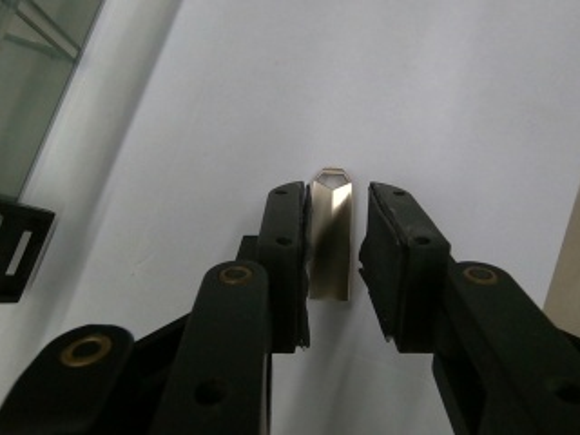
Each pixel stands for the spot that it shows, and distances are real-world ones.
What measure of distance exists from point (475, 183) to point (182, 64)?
9.9 cm

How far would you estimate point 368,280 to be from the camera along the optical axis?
0.311 feet

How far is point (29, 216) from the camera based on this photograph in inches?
4.30

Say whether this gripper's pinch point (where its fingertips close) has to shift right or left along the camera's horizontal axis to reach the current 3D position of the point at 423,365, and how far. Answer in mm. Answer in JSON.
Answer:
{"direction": "right", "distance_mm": 24}

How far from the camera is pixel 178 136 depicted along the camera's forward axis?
0.122 m

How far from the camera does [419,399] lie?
114mm

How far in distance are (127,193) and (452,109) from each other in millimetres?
103

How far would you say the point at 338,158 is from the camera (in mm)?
121

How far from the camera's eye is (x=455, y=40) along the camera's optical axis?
12.3cm

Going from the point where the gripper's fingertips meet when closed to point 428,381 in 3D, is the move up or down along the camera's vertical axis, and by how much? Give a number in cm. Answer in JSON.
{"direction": "down", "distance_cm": 4.1}

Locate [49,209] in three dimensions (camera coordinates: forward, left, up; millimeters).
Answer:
(121, 71, 2)

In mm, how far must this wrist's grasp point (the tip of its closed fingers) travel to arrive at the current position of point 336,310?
21

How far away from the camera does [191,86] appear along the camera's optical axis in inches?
4.86

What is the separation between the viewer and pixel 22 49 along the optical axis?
0.333 feet

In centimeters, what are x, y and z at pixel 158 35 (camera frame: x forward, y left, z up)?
(12.5, 4.1, 5.7)

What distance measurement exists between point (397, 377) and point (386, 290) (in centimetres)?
4.9

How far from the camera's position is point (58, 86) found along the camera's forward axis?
119mm

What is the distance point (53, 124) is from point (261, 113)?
6.4 centimetres

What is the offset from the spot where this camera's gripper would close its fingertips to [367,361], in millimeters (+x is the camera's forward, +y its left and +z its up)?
(3, -7, -35)

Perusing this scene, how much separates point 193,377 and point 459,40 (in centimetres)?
12.6

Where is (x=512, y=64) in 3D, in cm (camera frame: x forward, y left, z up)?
(12.2, -7.2, 4.9)

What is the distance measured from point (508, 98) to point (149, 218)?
0.118 m
